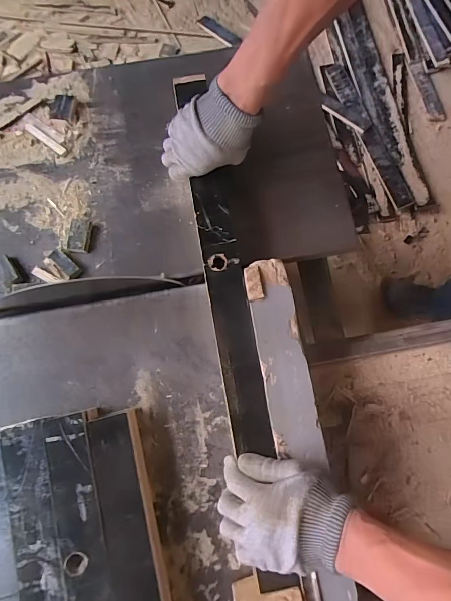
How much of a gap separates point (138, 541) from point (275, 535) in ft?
0.514

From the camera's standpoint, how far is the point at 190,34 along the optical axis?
1593mm

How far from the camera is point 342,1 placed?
0.331 metres

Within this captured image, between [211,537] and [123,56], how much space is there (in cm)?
175.9

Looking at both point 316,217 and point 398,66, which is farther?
point 398,66

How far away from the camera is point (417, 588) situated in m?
0.285

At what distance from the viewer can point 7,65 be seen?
1506mm

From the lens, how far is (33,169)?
0.576 m

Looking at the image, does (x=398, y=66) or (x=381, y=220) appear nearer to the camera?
(x=381, y=220)

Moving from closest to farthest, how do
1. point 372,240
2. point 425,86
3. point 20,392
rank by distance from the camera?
point 20,392
point 372,240
point 425,86

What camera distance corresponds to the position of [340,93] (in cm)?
149.8

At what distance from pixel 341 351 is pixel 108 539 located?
38.7 cm

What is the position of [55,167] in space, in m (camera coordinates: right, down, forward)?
(-0.263, -0.206, 0.574)

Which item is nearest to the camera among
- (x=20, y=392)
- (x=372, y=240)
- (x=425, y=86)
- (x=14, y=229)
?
(x=20, y=392)

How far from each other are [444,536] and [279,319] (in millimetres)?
423

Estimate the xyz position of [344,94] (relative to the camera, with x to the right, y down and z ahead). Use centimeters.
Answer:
(48.3, -83.7, 149.6)

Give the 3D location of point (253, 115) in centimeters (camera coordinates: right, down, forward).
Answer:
(3.3, -22.1, 44.0)

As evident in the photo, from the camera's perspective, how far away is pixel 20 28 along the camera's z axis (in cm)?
152.0

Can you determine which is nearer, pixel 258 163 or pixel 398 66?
pixel 258 163

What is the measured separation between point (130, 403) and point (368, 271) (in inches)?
40.23

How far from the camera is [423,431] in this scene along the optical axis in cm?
57.2

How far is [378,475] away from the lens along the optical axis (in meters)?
0.553

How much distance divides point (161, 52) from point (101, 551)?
1.786 metres
